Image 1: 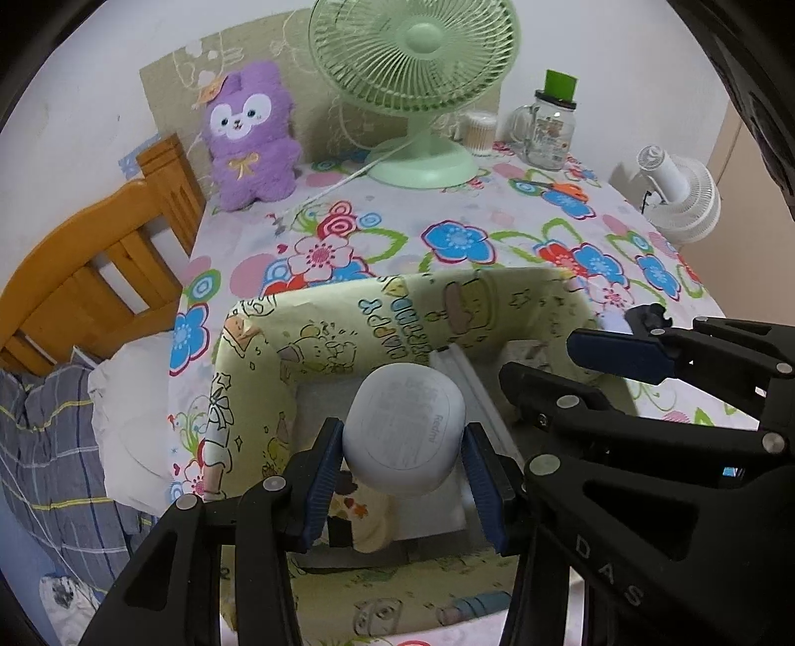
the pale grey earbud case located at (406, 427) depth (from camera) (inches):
4
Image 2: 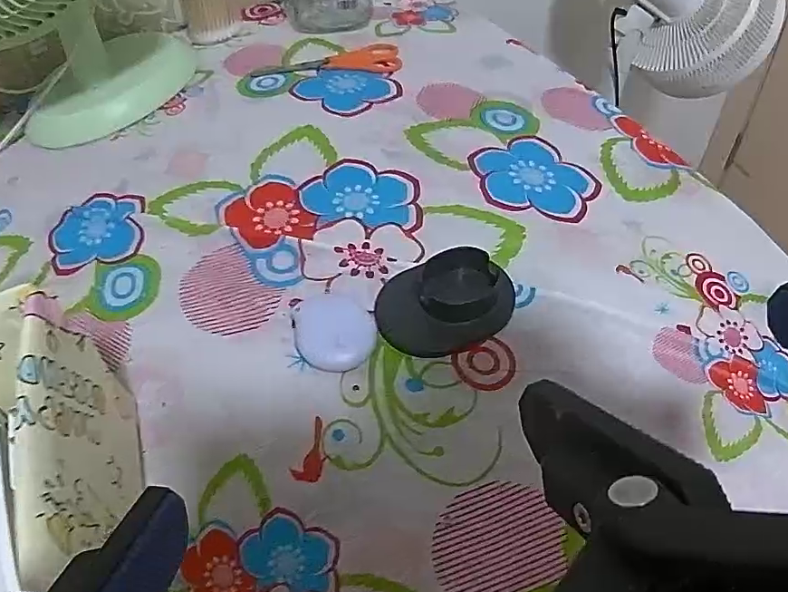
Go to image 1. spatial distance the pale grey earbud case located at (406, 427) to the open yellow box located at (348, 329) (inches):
3
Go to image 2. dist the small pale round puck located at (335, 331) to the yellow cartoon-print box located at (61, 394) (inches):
5
